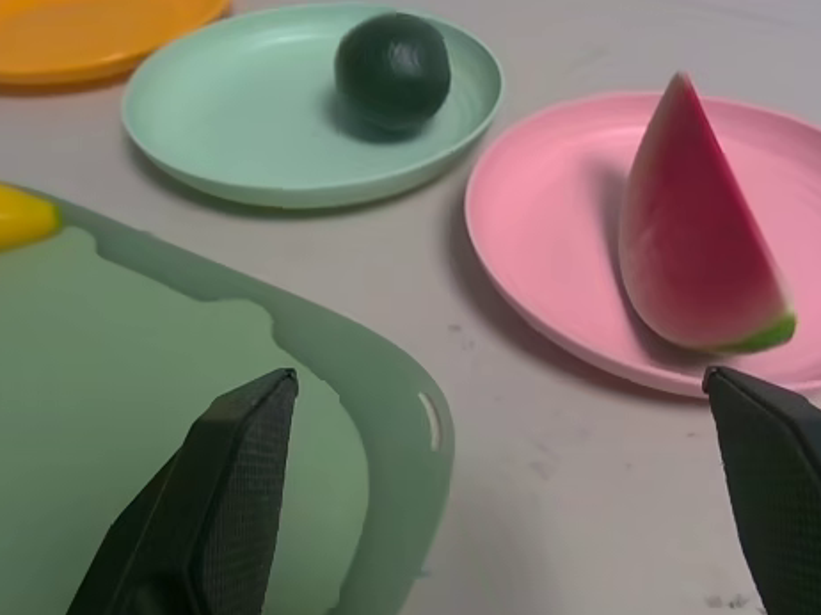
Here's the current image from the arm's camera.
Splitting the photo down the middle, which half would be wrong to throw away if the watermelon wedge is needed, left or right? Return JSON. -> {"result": "right"}
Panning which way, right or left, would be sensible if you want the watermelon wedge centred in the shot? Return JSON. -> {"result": "right"}
